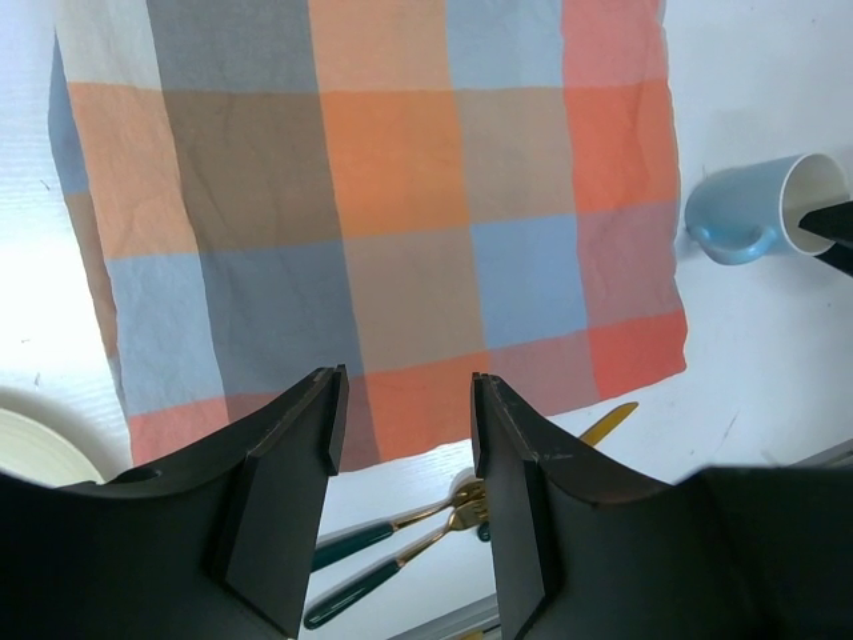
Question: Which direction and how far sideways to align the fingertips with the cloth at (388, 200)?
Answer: For the cloth at (388, 200): 1.0 in to the left.

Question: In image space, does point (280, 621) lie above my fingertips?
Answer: No.

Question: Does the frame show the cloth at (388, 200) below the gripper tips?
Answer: No.

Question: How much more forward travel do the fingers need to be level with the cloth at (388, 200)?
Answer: Approx. 9.2 in.

